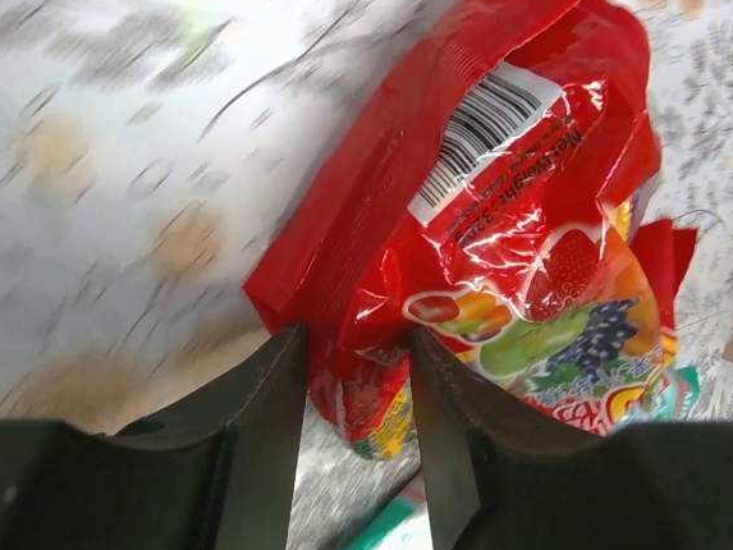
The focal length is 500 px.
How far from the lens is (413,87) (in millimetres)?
135

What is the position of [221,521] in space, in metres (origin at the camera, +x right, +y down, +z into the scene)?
(-0.018, 0.030, 0.061)

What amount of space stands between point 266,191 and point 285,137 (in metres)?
0.016

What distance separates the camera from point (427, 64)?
13.4cm

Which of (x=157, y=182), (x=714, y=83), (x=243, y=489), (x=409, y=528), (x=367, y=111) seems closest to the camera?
(x=243, y=489)

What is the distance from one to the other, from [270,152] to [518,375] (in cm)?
10.5

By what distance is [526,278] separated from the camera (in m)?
0.137

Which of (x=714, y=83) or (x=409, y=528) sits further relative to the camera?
(x=714, y=83)

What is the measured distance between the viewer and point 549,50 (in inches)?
5.22

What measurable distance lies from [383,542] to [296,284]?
0.419 ft

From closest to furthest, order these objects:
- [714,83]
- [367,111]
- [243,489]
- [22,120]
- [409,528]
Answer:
[243,489] < [22,120] < [367,111] < [409,528] < [714,83]

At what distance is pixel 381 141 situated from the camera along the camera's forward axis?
0.135 metres

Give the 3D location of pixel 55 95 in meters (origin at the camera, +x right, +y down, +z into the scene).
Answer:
(-0.067, -0.039, 0.106)

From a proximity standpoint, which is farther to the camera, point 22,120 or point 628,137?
point 628,137

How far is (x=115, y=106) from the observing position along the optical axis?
113mm

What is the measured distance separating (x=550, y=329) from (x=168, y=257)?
0.112 metres

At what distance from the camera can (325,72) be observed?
0.465ft

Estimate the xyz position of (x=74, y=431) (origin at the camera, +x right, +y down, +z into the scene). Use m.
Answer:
(-0.021, 0.012, 0.036)

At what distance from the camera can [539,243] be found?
0.135m

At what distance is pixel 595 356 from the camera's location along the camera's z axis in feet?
0.547

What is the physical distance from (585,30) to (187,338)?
13.9 cm

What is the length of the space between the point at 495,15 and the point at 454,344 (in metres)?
0.090

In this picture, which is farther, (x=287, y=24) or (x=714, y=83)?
(x=714, y=83)
